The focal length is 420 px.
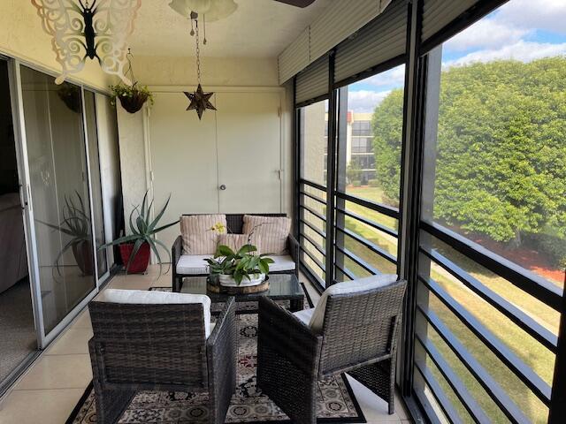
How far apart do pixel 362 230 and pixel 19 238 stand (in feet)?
9.27

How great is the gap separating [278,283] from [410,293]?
1.02 m

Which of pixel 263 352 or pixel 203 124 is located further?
pixel 203 124

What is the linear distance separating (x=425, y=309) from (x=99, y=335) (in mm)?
1554

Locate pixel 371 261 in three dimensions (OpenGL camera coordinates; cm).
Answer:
(66, -36, -308)

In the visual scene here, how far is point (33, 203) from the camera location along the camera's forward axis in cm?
269

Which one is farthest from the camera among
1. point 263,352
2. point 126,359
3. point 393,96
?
point 393,96

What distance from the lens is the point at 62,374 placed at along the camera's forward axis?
8.29 ft

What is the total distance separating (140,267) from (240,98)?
7.38ft

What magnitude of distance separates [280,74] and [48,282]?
3242mm

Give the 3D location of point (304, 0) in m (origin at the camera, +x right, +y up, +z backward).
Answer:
(0.08, 0.82, -1.61)

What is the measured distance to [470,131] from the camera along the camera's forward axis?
1.70 metres

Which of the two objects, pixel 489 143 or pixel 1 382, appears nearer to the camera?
pixel 489 143

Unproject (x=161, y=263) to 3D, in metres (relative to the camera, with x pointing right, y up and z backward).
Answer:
(-1.34, -0.57, -4.59)

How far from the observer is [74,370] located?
258 cm

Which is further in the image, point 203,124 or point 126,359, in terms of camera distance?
point 203,124

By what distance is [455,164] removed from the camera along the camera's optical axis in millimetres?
1864

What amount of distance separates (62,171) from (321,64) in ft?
7.82

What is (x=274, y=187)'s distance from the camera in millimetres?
5125

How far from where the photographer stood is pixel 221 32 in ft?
12.3

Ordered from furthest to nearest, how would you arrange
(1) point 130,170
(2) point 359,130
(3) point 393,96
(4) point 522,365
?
1. (1) point 130,170
2. (2) point 359,130
3. (3) point 393,96
4. (4) point 522,365

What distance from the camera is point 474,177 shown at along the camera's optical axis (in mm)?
1655

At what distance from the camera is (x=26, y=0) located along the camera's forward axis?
98.5 inches
